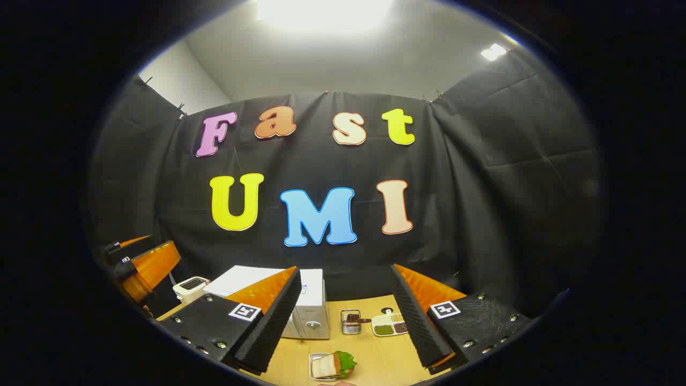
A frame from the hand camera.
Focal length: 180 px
> Estimate the distance between the camera and point (314, 277). Answer in cm. Leave out the unit.
57.6
> What is the depth value of point (365, 309)? Answer in cm. Leave out the unit.
61.3
> In terms of distance to the camera, which is greater: point (424, 188) or point (319, 318)?
point (424, 188)
